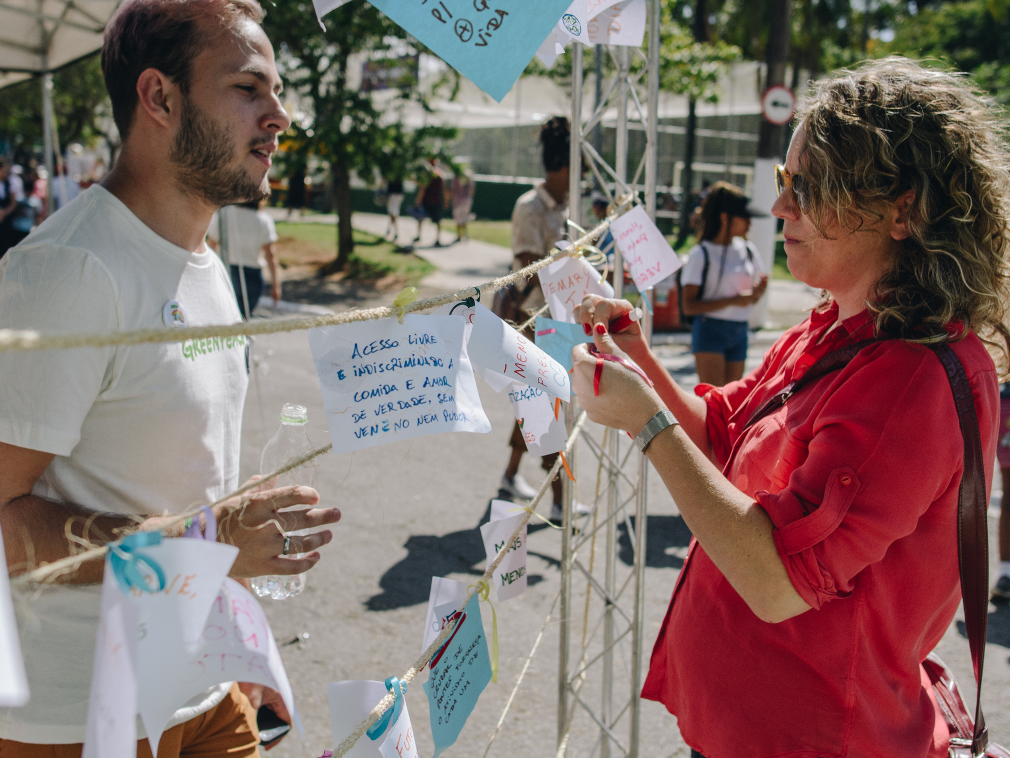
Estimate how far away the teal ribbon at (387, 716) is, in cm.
129.5
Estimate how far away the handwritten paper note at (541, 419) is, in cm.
167.5
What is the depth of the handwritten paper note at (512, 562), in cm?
178.4
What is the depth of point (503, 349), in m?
1.454
